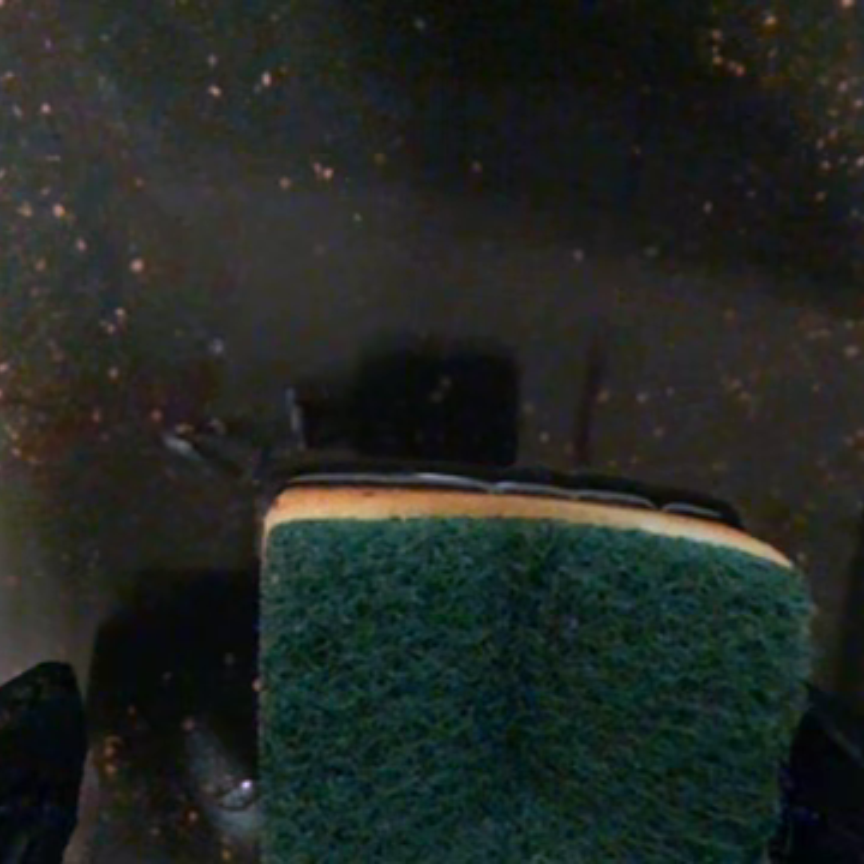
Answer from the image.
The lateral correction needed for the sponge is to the right.
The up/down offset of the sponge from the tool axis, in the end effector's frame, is 2.0 centimetres up.
